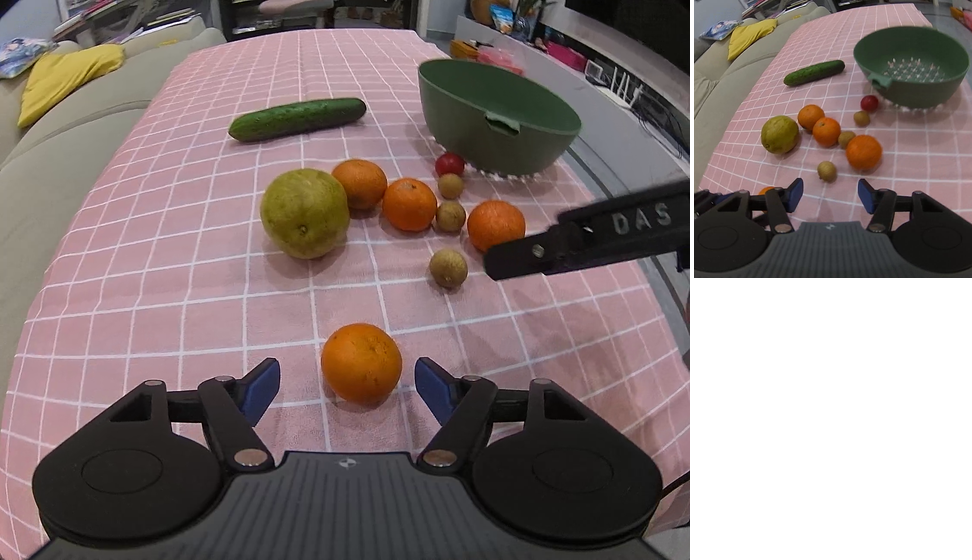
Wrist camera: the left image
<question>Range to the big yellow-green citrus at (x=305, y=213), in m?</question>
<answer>0.195 metres</answer>
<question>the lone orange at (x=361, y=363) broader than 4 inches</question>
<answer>nope</answer>
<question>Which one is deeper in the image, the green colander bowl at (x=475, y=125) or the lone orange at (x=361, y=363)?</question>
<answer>the green colander bowl</answer>
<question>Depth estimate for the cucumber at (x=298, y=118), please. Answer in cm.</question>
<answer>32.2 centimetres</answer>
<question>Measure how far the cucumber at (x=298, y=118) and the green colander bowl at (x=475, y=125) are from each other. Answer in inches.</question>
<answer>7.5 inches</answer>
